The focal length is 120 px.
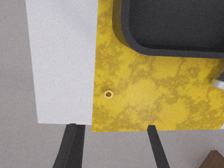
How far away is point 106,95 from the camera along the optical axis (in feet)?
0.721

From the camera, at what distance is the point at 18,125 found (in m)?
1.124

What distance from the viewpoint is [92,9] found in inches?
6.66

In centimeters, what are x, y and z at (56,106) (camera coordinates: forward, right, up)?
(22.5, -10.4, -4.2)

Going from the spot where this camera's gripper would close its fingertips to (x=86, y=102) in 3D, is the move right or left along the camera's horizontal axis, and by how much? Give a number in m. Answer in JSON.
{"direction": "left", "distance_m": 0.049}

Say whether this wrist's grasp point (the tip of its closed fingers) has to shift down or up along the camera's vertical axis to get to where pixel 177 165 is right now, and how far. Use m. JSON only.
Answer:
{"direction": "down", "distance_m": 1.153}

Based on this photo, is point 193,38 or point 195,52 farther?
point 193,38

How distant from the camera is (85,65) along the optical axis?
20.0 cm

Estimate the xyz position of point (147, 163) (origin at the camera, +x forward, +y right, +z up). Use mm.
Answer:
(1650, 498, -1096)

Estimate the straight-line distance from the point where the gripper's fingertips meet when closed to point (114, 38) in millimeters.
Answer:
131

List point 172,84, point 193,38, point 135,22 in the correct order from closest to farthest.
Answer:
1. point 135,22
2. point 193,38
3. point 172,84

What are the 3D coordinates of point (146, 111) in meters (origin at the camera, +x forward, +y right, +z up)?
(0.259, 0.074, -0.059)

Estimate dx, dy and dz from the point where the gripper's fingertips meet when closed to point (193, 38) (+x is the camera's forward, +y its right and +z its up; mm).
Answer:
(69, 137, 125)

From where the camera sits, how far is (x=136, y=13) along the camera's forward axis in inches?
6.90

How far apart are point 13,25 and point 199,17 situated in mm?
1040

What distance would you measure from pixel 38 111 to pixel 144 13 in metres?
0.248

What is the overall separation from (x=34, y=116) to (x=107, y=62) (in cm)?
119.7

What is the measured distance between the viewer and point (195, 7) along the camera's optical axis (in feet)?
0.599

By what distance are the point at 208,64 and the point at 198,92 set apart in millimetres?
64

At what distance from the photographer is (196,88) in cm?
25.2

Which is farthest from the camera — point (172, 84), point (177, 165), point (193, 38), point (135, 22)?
point (177, 165)

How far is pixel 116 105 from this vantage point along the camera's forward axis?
0.242m

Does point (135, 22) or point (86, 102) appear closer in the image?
point (135, 22)

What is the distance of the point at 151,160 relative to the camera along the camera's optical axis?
5.358 feet

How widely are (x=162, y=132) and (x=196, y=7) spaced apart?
1.500 metres

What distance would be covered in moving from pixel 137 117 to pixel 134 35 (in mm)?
168
